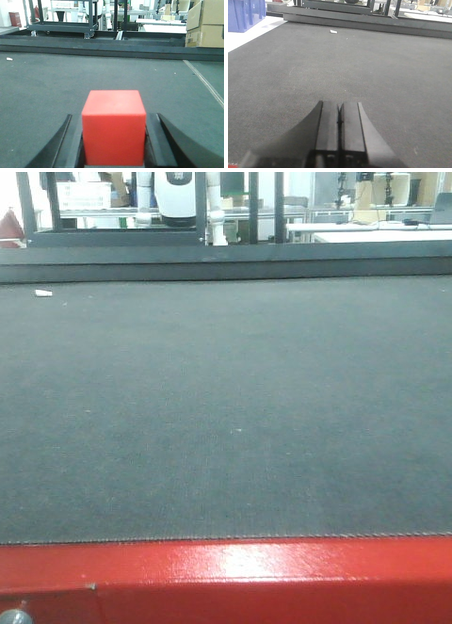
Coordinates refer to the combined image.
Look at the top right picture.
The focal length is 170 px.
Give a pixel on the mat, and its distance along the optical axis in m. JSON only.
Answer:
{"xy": [385, 70], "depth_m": 0.511}

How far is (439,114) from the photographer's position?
0.340 metres

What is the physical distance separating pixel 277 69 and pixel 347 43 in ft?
1.145

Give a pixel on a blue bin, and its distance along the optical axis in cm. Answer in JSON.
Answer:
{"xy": [245, 14], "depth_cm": 81.3}

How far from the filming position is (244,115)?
28.2 cm

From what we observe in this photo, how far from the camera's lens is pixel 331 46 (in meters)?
0.665

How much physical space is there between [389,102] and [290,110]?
0.664ft

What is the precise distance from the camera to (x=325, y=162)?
6.9 cm

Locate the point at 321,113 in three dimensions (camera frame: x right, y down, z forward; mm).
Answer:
(-9, 21, 98)

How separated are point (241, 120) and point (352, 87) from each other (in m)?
0.230

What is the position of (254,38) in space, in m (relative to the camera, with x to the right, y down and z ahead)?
(-0.317, -0.144, 0.671)

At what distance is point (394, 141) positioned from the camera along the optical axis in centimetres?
26.7

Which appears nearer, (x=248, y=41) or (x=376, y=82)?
(x=376, y=82)

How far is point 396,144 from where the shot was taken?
0.263m

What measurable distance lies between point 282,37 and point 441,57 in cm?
63.6

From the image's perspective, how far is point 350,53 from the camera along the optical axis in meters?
0.608

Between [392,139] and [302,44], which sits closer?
[392,139]

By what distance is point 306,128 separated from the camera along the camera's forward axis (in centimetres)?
8.4

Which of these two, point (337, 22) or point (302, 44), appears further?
point (337, 22)
